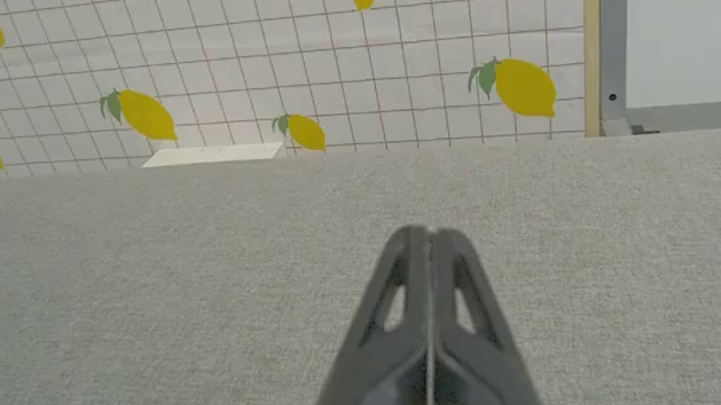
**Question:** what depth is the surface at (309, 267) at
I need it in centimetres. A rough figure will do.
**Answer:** 33

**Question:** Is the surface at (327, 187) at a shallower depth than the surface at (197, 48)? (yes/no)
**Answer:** yes

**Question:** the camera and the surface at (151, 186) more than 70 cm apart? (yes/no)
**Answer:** no

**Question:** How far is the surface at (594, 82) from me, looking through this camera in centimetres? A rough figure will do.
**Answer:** 87

